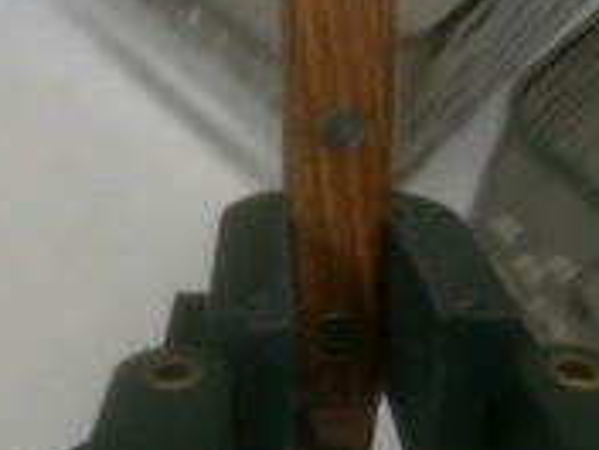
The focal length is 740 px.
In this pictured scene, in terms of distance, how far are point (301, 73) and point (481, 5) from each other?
3.94 inches

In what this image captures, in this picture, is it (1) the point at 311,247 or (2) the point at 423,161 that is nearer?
(1) the point at 311,247

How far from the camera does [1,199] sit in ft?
0.76

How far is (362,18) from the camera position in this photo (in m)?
0.08

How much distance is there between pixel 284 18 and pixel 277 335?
3.4 centimetres

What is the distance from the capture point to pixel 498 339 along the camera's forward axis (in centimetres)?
7.1

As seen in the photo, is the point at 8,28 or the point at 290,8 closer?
the point at 290,8

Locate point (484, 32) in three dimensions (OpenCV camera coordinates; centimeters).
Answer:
(4.5, -4.7, 18.2)

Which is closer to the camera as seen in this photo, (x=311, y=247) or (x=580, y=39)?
(x=311, y=247)

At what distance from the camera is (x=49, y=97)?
245 mm

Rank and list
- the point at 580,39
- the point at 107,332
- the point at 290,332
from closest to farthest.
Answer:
the point at 290,332 → the point at 107,332 → the point at 580,39

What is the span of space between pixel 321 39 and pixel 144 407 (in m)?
0.04

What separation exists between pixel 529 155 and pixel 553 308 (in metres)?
0.06

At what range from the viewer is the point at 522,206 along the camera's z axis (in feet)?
0.54

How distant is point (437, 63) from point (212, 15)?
0.08 m

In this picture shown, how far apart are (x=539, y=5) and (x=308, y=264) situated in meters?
0.15

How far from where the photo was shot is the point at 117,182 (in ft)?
0.76

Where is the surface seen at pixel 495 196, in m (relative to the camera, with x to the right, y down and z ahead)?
(0.046, -0.007, 0.176)

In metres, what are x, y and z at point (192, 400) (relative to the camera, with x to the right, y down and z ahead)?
(-0.009, 0.015, 0.064)

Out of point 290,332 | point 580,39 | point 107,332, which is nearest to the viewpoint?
point 290,332

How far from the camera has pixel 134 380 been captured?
0.07 m

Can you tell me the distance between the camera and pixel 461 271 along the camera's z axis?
0.254 ft

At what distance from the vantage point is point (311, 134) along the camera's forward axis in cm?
8.1
